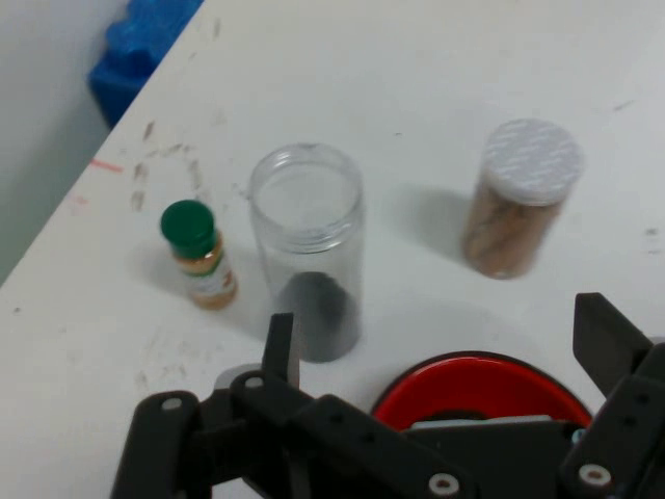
Of point (627, 218) and point (530, 41), the camera is closer to point (627, 218).
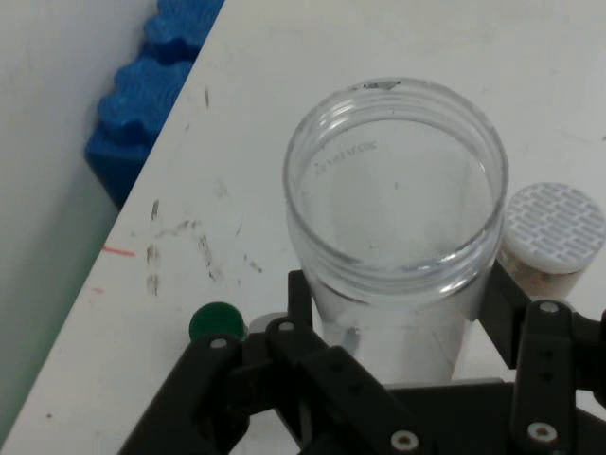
Of point (193, 225) and point (74, 215), the camera is closer to point (193, 225).
